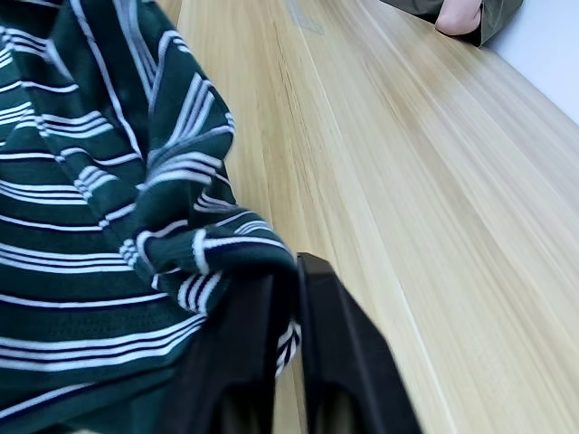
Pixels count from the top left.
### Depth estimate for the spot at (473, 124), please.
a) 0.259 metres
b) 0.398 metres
b

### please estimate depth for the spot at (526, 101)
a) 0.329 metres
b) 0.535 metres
b

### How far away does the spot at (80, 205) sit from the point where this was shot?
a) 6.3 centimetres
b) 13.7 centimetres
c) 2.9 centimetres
b

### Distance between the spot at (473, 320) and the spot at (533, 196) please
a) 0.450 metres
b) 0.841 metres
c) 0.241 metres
c

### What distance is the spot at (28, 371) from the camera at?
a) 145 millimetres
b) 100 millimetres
b

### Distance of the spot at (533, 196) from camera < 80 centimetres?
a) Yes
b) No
a

